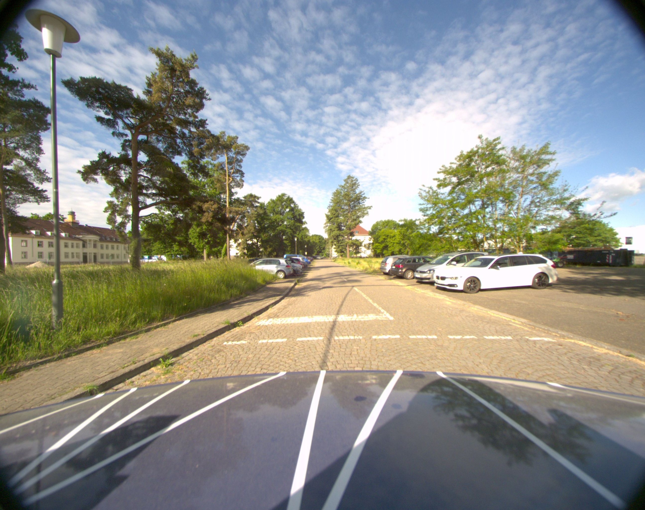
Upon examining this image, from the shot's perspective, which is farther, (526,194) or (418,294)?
(526,194)

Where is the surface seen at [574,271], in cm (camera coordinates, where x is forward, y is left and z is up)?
(1597, -1770, -97)

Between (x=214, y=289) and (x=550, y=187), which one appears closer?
(x=214, y=289)

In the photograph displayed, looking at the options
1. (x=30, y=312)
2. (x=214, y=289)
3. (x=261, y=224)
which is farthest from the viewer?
(x=261, y=224)

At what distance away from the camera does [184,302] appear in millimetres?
6553

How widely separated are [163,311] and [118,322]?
38.5 inches

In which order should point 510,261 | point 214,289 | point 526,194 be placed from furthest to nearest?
point 526,194 > point 510,261 > point 214,289

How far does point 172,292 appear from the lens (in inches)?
244

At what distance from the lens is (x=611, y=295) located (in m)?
7.94

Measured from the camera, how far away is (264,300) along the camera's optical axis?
8.42m

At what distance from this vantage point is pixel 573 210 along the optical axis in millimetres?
16659

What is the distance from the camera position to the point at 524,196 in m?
20.3

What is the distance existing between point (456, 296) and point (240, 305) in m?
8.18

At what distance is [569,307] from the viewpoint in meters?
6.82

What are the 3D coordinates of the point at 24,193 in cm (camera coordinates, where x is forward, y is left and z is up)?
(3362, 4441, 945)

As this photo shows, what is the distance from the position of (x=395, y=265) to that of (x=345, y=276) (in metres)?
4.45

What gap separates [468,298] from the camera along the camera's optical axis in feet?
28.2

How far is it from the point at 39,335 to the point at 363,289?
10.00 meters

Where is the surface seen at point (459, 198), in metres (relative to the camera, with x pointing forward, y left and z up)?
(19.69, -11.84, 5.15)

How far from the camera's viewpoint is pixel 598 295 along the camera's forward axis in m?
7.98

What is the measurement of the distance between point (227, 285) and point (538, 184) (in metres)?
23.2

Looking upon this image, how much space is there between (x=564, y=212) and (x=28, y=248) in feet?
419

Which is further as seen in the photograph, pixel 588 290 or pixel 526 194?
pixel 526 194
